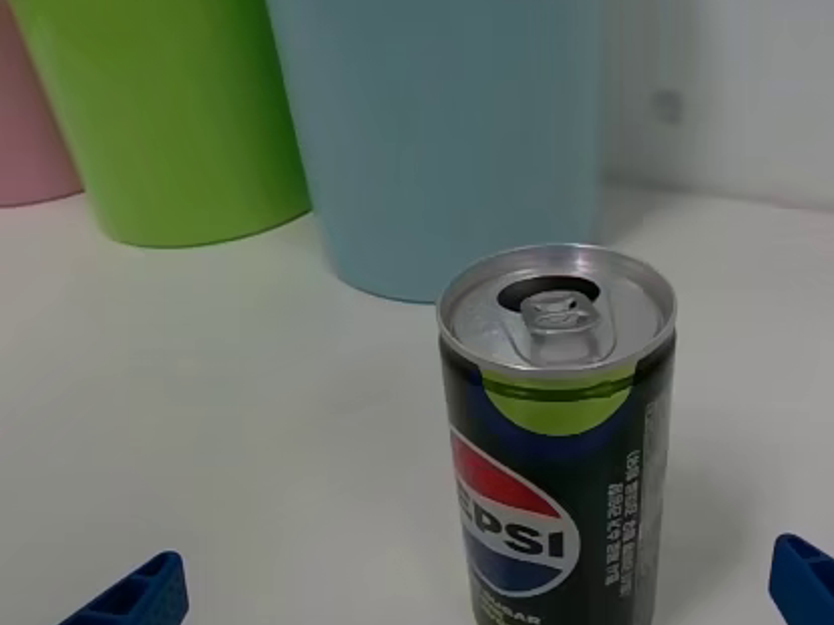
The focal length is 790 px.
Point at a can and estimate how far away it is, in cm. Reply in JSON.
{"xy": [557, 392], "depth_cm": 15.6}
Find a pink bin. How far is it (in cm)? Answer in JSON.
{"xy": [31, 151], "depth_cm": 49.5}
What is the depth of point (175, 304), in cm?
39.1
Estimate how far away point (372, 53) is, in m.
0.311
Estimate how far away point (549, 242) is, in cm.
37.1
